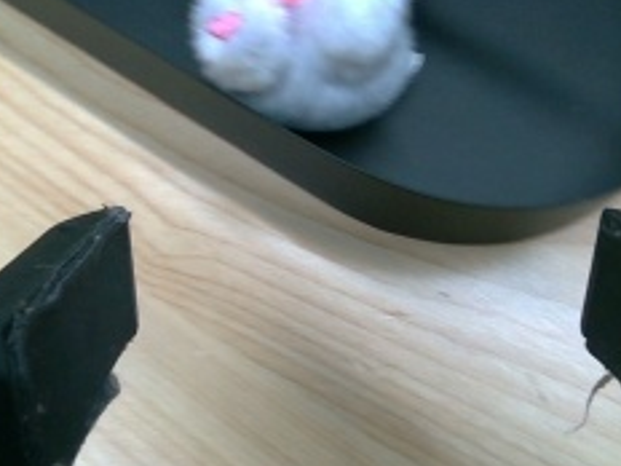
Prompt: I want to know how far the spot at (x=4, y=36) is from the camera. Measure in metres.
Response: 0.18 m

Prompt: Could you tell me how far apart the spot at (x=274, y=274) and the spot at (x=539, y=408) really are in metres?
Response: 0.08 m

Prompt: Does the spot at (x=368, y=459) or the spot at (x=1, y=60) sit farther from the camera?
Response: The spot at (x=1, y=60)

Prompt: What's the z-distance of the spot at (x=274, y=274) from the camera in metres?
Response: 0.16 m

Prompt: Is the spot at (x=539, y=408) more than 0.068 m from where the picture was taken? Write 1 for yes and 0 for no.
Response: 1

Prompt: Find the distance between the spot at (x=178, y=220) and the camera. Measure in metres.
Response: 0.16 m

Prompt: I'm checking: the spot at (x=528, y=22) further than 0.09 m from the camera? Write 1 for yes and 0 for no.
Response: 1

